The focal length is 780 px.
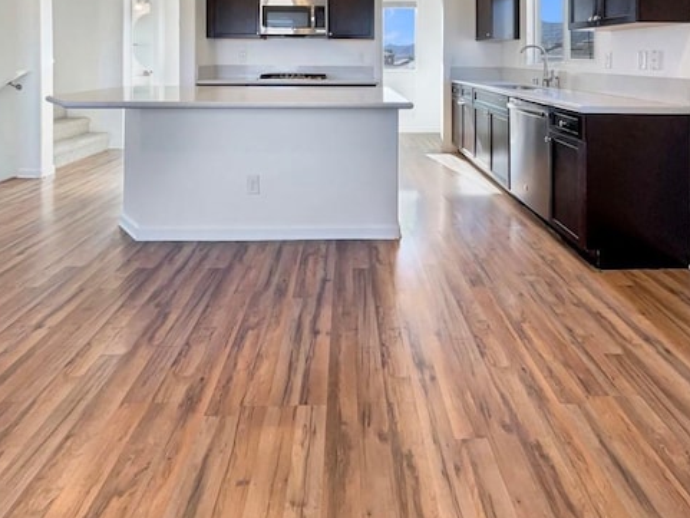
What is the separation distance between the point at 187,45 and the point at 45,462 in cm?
634

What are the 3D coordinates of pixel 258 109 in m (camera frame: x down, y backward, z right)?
(-0.92, -4.82, -0.53)

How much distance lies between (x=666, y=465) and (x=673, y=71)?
9.52ft

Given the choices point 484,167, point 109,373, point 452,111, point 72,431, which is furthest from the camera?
point 452,111

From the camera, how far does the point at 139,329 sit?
322cm

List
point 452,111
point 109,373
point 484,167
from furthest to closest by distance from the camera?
point 452,111, point 484,167, point 109,373

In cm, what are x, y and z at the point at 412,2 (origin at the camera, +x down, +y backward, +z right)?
(-382, -1163, 100)

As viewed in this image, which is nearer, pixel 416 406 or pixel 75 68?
pixel 416 406

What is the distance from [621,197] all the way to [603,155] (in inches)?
9.7

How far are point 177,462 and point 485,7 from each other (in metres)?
7.39

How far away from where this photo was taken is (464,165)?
8322 millimetres

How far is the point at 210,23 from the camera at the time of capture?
808 cm

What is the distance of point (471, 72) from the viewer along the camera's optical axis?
9077mm

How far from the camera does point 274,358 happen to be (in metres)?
2.90

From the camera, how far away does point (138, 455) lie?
2.13 m

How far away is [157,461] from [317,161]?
302 centimetres

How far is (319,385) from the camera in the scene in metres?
2.63

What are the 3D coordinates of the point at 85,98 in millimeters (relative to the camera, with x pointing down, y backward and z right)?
(-917, -4499, -1482)

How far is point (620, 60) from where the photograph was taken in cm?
508

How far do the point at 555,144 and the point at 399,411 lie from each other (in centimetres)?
285

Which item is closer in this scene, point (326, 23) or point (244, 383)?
point (244, 383)

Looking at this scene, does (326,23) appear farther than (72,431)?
Yes

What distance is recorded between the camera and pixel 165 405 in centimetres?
246
